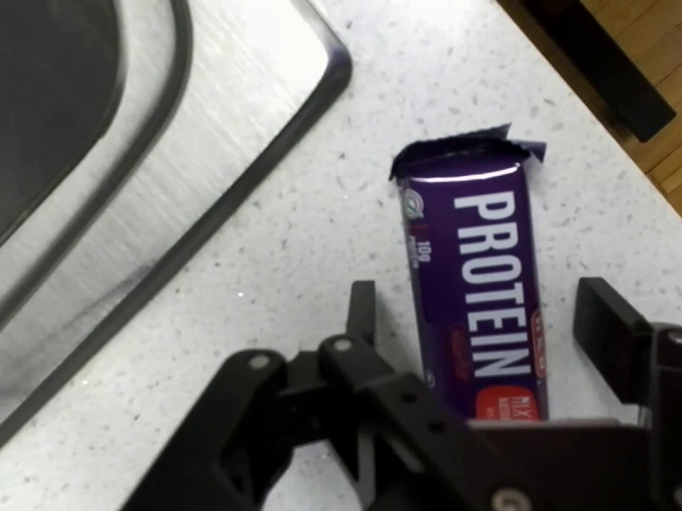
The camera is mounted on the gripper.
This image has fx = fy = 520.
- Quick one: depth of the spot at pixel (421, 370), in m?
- around 0.176 m
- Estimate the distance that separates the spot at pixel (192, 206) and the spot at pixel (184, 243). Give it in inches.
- around 0.5 in
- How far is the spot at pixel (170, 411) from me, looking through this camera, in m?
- around 0.195 m
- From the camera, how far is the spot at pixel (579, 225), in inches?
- around 6.3 in
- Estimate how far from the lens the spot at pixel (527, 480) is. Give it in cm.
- around 7.0 cm
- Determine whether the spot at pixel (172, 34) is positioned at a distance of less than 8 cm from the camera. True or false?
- false
